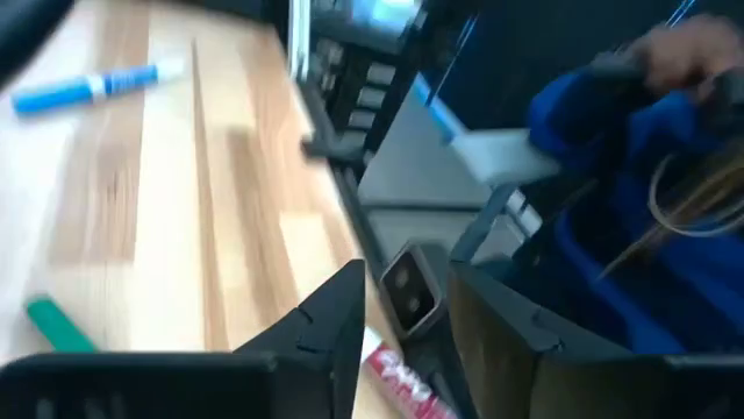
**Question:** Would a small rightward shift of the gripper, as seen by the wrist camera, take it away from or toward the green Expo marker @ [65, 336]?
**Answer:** away from

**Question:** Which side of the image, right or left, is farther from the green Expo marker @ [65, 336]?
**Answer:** right

